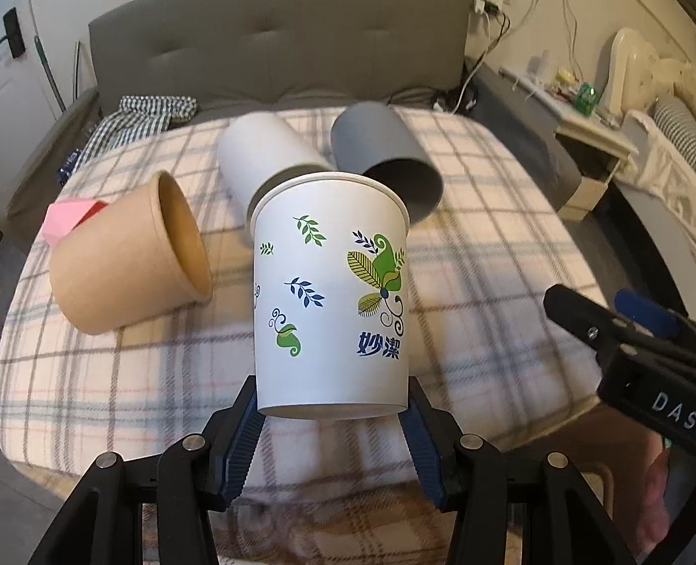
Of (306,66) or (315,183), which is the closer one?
(315,183)

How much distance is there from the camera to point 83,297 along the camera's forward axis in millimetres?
121

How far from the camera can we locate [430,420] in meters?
0.08

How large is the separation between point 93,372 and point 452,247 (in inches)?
10.92

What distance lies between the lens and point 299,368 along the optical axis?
3.30 inches

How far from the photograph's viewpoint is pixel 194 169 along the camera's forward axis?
26.8cm

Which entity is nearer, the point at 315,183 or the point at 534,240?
the point at 315,183

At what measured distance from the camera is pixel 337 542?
0.10m

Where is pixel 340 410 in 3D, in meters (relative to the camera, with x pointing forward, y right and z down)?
(0.089, -0.002, 0.039)

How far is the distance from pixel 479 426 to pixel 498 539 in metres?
0.13

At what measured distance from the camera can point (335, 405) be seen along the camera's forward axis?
81 mm

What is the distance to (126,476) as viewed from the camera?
54mm

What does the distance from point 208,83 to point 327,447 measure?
0.94 meters

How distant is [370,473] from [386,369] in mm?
88

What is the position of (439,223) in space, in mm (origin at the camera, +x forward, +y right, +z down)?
(242, 75, -49)

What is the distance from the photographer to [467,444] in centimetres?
7.2

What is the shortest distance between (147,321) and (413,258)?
0.19 m

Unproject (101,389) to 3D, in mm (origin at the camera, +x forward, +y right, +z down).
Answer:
(145, -161, 67)

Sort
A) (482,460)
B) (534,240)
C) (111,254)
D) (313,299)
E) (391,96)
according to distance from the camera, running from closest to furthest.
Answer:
(482,460) → (313,299) → (111,254) → (534,240) → (391,96)

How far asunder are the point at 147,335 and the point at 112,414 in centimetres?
5.8

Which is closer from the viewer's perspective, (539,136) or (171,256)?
(171,256)

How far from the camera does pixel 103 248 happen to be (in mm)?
120

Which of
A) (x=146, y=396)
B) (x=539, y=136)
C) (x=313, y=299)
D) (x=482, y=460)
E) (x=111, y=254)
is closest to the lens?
(x=482, y=460)
